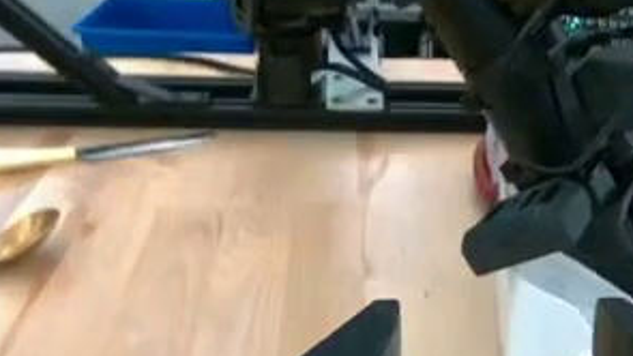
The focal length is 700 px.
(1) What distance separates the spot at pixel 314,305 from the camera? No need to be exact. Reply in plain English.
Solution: 41 centimetres, roughly.
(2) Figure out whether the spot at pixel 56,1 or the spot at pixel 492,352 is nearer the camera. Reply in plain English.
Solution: the spot at pixel 492,352
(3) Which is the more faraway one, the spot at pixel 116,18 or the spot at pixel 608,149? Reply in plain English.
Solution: It would be the spot at pixel 116,18.
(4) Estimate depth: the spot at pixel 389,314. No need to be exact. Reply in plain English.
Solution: The camera is 10 centimetres from the spot at pixel 389,314.
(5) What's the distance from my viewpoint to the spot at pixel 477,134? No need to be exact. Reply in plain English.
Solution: 61 centimetres, roughly.
